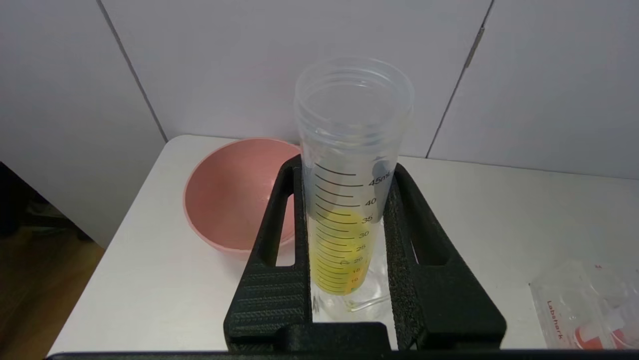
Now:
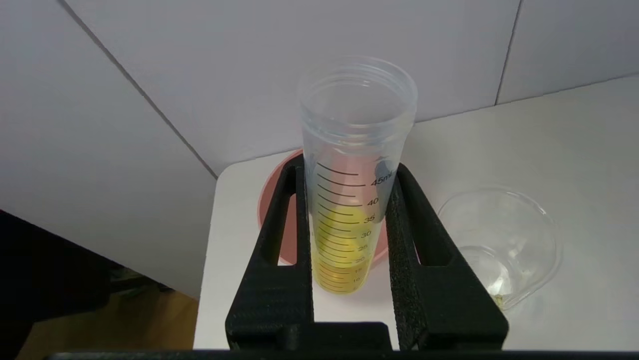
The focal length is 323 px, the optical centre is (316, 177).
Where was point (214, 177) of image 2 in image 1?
[164, 140]
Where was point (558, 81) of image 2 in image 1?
[478, 155]
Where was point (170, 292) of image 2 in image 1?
[88, 242]
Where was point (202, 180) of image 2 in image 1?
[152, 140]
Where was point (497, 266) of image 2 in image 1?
[375, 289]
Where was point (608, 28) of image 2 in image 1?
[519, 126]
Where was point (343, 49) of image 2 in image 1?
[307, 67]
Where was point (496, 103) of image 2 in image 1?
[426, 157]
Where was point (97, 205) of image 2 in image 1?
[38, 130]
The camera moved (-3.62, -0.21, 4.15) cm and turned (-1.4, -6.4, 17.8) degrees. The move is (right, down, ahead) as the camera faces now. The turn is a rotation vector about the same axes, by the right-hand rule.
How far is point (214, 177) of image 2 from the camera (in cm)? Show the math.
Same point in image 1: (164, 140)
Lens distortion: small
Corrected for the turn = (164, 140) rotated by (1.4, 6.4, -17.8) degrees = (200, 175)
Disparity in x = 200 - 214 = -14 px
Pixels from centre = 200 - 316 = -116 px
Depth = (focal length · move right - pixels from centre · move ahead) / disparity = (323 · (-3.62) - (-116) · 4.15) / (-14) = (-1169.26 - (-481.4)) / (-14) = -687.86 / (-14) = 49.1 cm
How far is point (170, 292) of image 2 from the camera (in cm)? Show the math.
Same point in image 1: (88, 242)
Lens distortion: small
Corrected for the turn = (88, 242) rotated by (1.4, 6.4, -17.8) degrees = (166, 287)
Disparity in y = 287 - 292 = -5 px, too small to triangulate
Depth by eye ≈ 125.0 cm
